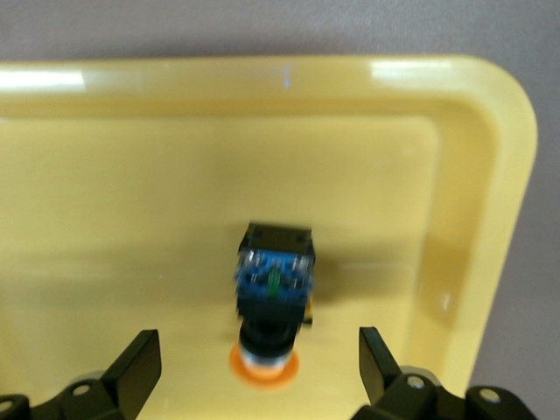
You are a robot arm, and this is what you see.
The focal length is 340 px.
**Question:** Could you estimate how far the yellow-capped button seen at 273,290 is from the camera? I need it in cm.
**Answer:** 15.5 cm

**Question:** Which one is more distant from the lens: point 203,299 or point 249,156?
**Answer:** point 203,299

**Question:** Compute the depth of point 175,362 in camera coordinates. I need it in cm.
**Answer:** 21.7 cm

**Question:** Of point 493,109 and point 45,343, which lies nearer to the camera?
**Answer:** point 493,109

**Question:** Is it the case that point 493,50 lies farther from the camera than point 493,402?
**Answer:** yes

